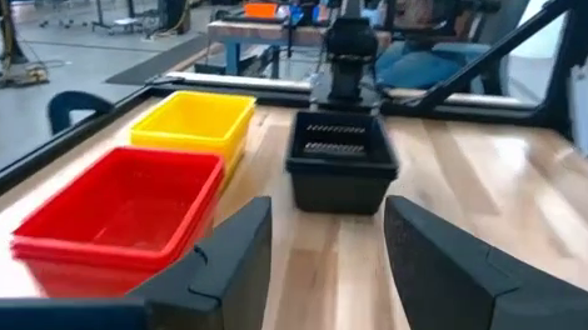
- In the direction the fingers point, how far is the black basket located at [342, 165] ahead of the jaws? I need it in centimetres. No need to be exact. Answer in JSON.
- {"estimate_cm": 27}
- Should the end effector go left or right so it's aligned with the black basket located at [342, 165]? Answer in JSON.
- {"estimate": "right"}
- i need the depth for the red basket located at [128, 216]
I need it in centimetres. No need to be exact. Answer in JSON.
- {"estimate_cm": 39}
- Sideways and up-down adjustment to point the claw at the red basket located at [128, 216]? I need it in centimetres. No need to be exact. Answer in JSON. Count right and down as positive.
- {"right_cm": -17, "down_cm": 14}
